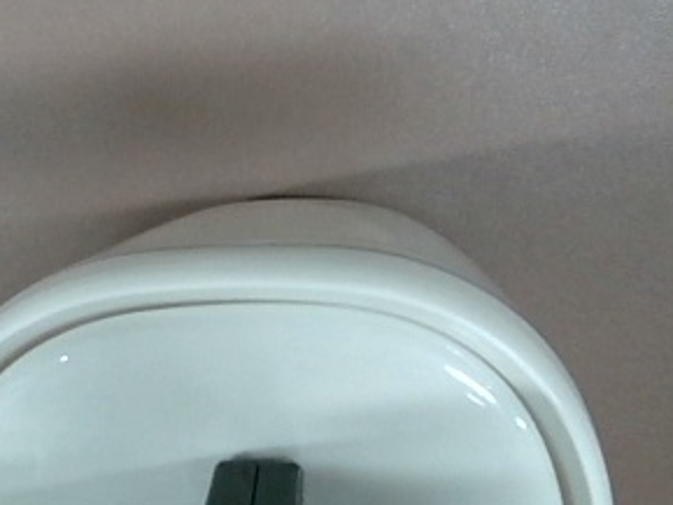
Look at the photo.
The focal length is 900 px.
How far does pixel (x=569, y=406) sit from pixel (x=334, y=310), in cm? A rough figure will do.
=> 4 cm.
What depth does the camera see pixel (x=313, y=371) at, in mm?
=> 156 mm.
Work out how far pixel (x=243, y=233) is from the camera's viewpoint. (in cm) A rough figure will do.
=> 19 cm.
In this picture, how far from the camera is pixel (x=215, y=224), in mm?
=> 214 mm.
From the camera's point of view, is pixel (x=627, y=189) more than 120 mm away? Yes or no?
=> Yes.
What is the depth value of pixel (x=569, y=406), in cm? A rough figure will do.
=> 16 cm.
